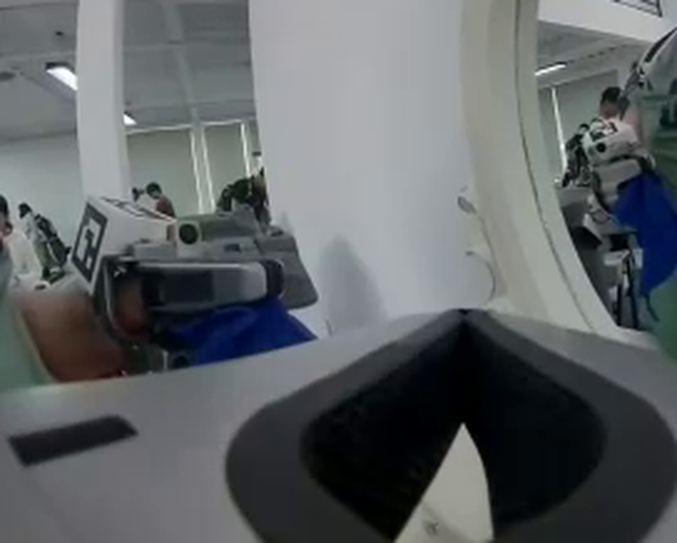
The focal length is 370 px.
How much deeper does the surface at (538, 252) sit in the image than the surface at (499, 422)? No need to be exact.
Close to 224 mm.
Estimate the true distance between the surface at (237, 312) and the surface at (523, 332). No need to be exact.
I'd say 196 mm.
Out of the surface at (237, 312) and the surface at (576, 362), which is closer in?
That's the surface at (576, 362).
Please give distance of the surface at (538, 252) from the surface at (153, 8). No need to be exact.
It's about 2990 mm.
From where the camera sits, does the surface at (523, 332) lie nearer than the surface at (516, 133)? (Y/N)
Y.
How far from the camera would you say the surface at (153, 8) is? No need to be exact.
Roughly 2227 mm.
